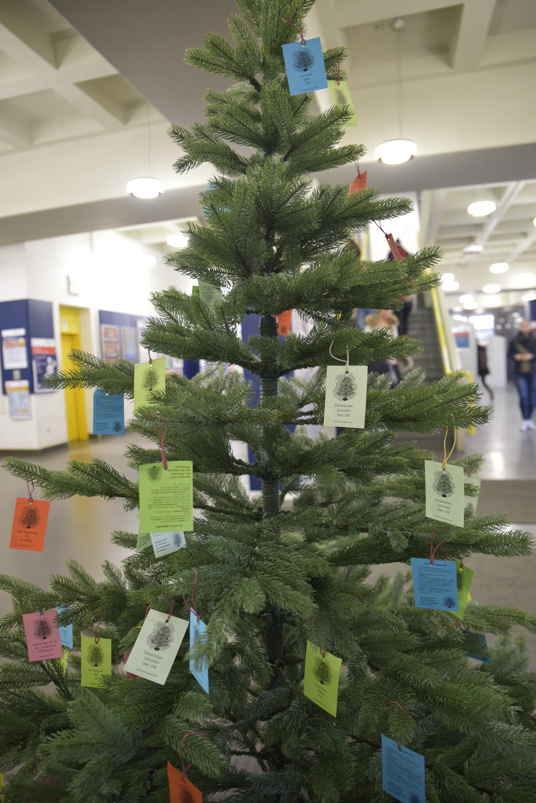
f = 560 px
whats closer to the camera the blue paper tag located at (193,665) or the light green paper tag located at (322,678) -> the blue paper tag
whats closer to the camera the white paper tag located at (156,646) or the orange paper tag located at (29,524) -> the white paper tag
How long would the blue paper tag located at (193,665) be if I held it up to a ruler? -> 10.4 cm
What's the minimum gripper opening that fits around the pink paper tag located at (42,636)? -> 6.1 cm
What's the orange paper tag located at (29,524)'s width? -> 6.2 cm
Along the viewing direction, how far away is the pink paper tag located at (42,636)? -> 102.0 cm
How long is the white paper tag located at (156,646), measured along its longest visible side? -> 9.4 cm
